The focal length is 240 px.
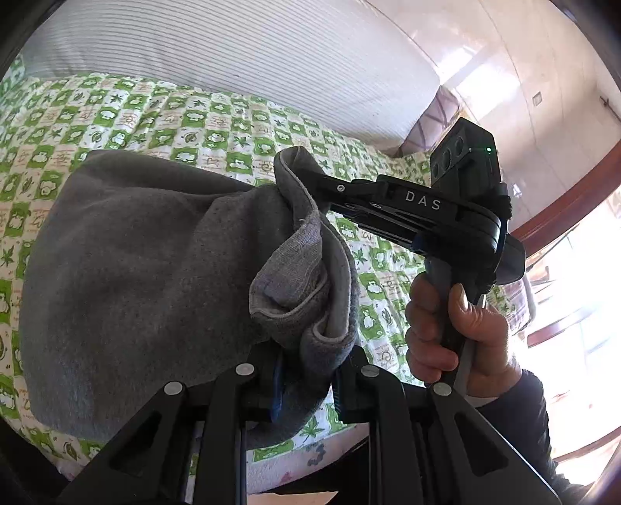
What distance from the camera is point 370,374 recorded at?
0.07 m

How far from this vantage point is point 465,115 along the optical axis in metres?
0.61

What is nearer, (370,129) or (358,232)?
(358,232)

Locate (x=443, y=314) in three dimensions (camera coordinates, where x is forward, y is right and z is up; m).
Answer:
(0.128, 0.084, -0.033)

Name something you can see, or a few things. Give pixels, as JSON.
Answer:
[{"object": "bright window", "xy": [574, 311]}, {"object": "grey pants", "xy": [136, 272]}]

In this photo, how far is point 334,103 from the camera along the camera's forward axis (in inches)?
18.98

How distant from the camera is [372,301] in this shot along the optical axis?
0.945 ft

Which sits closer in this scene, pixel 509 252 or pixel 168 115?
pixel 509 252

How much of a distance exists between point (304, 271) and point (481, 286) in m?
0.11

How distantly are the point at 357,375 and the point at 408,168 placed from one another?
668mm

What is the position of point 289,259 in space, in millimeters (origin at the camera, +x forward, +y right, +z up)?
(84, -7, 0)

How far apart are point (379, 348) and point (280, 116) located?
1.366ft

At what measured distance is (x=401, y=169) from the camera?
1.939 feet

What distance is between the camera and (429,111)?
0.57 metres

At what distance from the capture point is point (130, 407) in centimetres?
8.4

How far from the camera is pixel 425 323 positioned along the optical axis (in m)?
0.13

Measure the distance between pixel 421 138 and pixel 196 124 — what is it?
2.144ft

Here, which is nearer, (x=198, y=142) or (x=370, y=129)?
(x=198, y=142)
